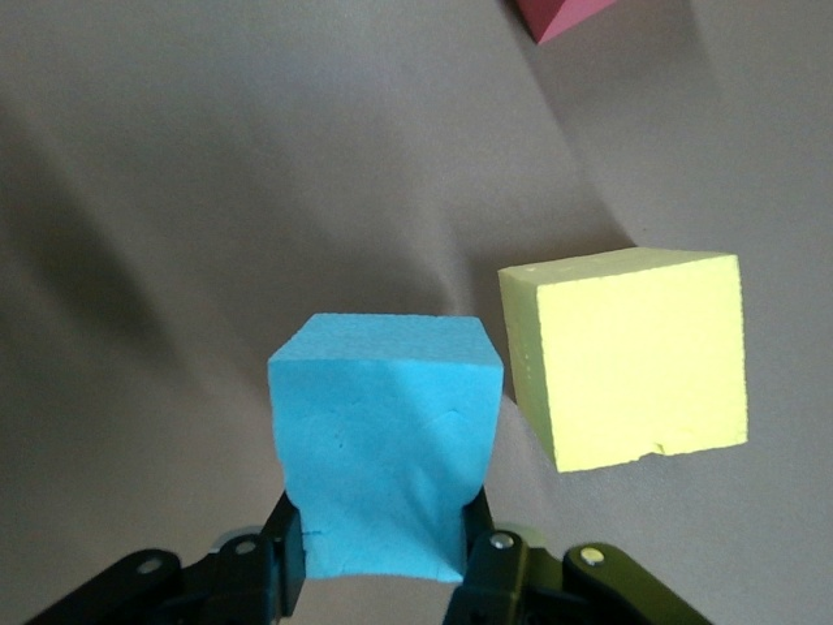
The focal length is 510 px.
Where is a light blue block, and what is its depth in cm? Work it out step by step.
Location: (385, 400)
Edges: (276, 444), (491, 450)
Apparent size = √((491 − 276)² + (450 − 444)²) = 215 px
True size ≈ 5.5 cm
Distance from the camera = focal length × true size / apparent size = 510 × 5.5 / 215 = 13.0 cm
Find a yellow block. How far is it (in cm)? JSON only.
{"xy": [626, 337], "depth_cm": 14.5}
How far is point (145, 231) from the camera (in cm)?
20.0
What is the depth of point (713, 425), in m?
0.150
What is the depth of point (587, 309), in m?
0.144
